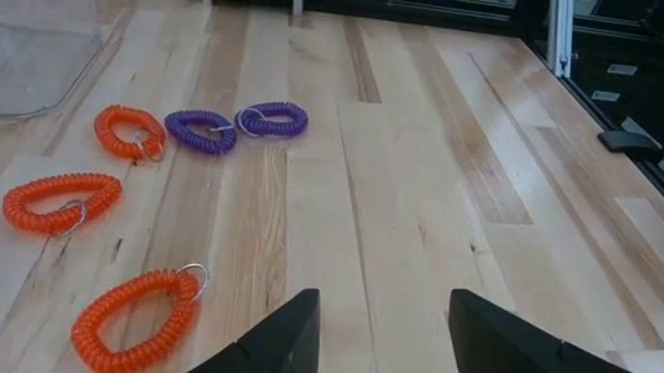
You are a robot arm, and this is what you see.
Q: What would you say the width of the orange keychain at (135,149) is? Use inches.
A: 2.1
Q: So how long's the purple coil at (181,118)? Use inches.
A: 2.2
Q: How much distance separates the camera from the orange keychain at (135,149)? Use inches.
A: 11.5
